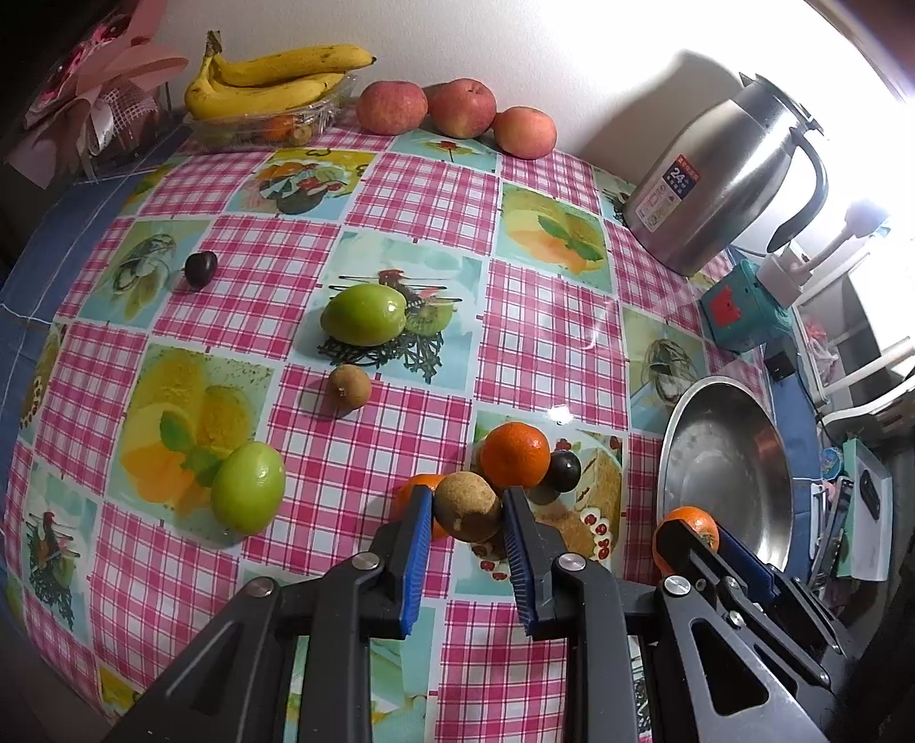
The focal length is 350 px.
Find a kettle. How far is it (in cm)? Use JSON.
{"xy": [722, 168], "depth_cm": 21.0}
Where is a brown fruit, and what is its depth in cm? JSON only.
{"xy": [468, 509], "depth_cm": 11.1}
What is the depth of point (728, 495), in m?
0.254
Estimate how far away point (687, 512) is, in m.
0.136
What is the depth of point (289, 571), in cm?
16.2
